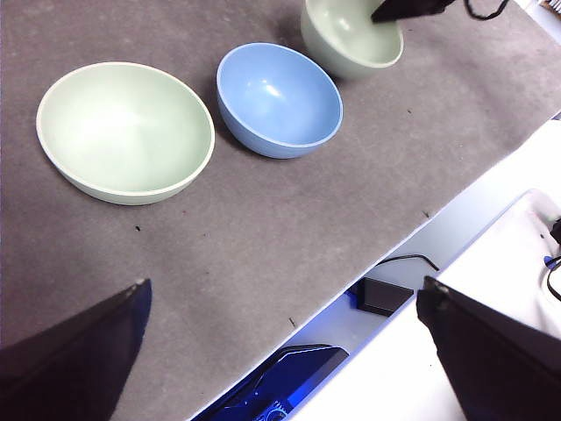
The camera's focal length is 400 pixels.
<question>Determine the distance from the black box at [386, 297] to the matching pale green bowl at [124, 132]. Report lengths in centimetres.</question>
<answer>~111.5cm</answer>
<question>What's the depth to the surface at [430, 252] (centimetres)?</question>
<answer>~149.2cm</answer>
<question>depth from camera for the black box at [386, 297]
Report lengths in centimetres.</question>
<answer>~131.8cm</answer>
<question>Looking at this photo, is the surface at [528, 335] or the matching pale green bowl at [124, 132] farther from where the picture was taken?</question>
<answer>the matching pale green bowl at [124, 132]</answer>
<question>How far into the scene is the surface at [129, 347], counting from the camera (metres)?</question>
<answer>~0.097m</answer>
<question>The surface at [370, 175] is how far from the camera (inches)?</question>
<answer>~18.8in</answer>
